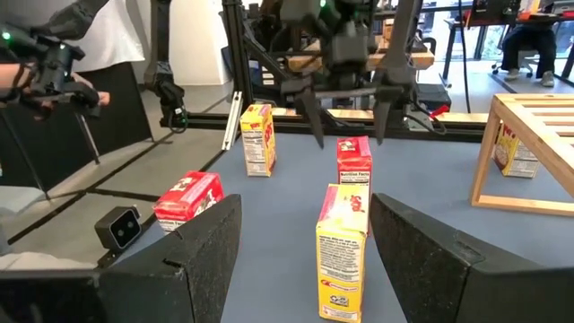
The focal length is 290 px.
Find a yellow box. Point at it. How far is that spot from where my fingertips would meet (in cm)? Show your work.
Where the fingertips would meet: at (313, 207), depth ~ 10.9 cm
Yellow box: at (343, 218), depth ~ 25.1 cm
Ahead = object depth - fingertip depth = 25.1 - 10.9 = 14.2 cm
Right of the fingertips ~ 4.0 cm
Down from the fingertips ~ 3.4 cm
Total distance = sqrt(ahead**2 + right**2 + down**2) = sqrt(14.2**2 + 4.0**2 + 3.4**2) = 15.1 cm
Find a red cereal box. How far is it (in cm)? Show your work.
Pixel: (353, 151)
Edge pixels: (337, 164), (371, 164)
Apparent span = 371 - 337 = 34 px
True span ~ 4.0 cm
Distance from the camera = focal length * true span / apparent span = 290 * 4.0 / 34 = 34.1 cm
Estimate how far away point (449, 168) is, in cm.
53.5
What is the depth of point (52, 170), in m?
2.237
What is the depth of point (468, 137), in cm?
62.0
